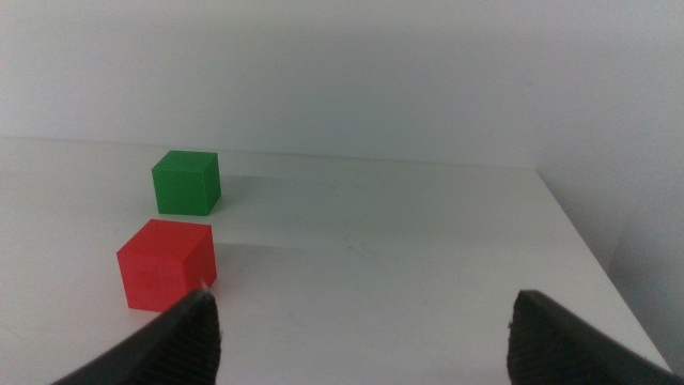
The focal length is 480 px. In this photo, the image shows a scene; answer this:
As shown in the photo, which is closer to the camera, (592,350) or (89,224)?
(592,350)

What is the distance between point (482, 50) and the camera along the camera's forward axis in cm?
57.6

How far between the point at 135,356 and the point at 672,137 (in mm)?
685

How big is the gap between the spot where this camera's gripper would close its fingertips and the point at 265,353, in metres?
0.236

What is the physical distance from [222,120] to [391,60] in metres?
0.235

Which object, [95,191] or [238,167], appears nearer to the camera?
[95,191]

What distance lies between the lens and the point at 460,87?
0.598 metres

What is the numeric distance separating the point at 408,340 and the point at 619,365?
277 mm

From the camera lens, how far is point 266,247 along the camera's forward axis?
0.455 meters

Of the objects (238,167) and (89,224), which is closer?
(89,224)

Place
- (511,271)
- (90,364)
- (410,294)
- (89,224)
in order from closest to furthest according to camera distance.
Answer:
(90,364)
(410,294)
(511,271)
(89,224)

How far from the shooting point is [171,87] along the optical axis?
629 mm

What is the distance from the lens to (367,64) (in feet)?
1.954

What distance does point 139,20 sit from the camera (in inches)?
23.37

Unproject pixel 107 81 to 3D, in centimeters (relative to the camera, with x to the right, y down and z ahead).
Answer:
(-29.7, -14.8, 63.3)

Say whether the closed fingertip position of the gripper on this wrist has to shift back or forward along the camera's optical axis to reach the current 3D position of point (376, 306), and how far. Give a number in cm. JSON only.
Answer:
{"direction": "forward", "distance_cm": 26.2}

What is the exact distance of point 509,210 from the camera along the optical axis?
1.741 feet

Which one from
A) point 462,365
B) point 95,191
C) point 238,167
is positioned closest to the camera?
point 462,365

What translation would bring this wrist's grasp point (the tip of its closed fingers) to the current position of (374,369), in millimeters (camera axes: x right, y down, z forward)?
(19, 84, 204)

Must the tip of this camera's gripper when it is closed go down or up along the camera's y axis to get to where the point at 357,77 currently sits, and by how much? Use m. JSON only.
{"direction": "up", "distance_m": 0.179}

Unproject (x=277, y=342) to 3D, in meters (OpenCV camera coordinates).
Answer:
(-0.041, 0.105, 0.344)

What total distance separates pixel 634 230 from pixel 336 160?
40.3cm

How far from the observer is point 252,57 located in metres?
0.603

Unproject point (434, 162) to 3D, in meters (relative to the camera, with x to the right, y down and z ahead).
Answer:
(0.133, -0.044, 0.646)

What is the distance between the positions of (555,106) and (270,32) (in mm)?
361

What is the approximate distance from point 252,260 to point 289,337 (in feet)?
0.348

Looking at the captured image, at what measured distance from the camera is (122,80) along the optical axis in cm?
63.1
